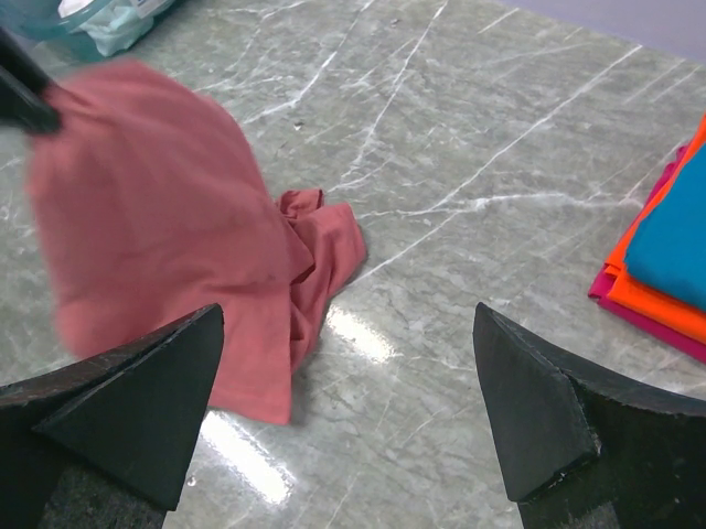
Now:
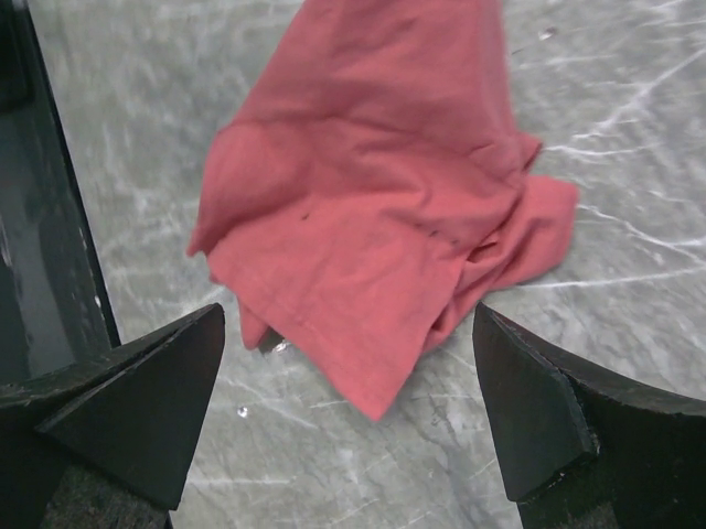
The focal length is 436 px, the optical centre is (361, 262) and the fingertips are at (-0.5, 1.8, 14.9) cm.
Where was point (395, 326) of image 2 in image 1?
[263, 355]
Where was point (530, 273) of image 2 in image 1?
[347, 272]
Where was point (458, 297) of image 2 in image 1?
[308, 312]
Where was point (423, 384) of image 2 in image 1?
[314, 384]
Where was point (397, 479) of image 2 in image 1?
[326, 463]
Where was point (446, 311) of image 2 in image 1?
[298, 325]
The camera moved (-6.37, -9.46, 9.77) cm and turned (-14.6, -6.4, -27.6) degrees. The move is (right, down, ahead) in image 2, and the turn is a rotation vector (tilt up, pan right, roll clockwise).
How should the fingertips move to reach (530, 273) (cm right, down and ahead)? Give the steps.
In image 1: (347, 272)
Lens distortion: small
With the camera's turn undone = (347, 272) rotated by (14.6, 6.4, 27.6) degrees = (418, 167)
Parallax in x = 418 − 530 = -112 px
Pixels from centre = 418 − 361 = 57 px
Depth = (focal length × move right − pixels from centre × move ahead) ÷ parallax = (436 × (-6.37) − 57 × 9.77) ÷ (-112) = (-2777.32 − 556.89) ÷ (-112) = -3334.21 ÷ (-112) = 29.8 cm
Right of the camera = (x − centre x) × depth ÷ focal length = (530 − 361) × 29.8 ÷ 436 = 11.6 cm
Down from the camera = (y − centre y) × depth ÷ focal length = (273 − 262) × 29.8 ÷ 436 = 0.8 cm
From the fingertips = (right, down, depth) − fingertips = (11.6, 0.8, 29.8) − (-0.5, 1.8, 14.9) = (12.1, -1.0, 14.9) cm
Would the fingertips close on that exact spot? no
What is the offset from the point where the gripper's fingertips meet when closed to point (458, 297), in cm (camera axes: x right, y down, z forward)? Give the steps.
In image 1: (308, 312)
Lens distortion: small
With the camera's turn undone = (308, 312) rotated by (14.6, 6.4, 27.6) degrees = (364, 186)
Parallax in y = 186 − 297 = -111 px
Pixels from centre = 186 − 262 = -76 px
Depth = (focal length × move down − pixels from centre × move ahead) ÷ parallax = (436 × (-9.46) − (-76) × 9.77) ÷ (-111) = (-4124.56 − (-742.52)) ÷ (-111) = -3382.04 ÷ (-111) = 30.5 cm
Right of the camera = (x − centre x) × depth ÷ focal length = (458 − 361) × 30.5 ÷ 436 = 6.8 cm
Down from the camera = (y − centre y) × depth ÷ focal length = (297 − 262) × 30.5 ÷ 436 = 2.4 cm
From the fingertips = (right, down, depth) − fingertips = (6.8, 2.4, 30.5) − (-0.5, 1.8, 14.9) = (7.3, 0.6, 15.6) cm
Would the fingertips close on that exact spot? no
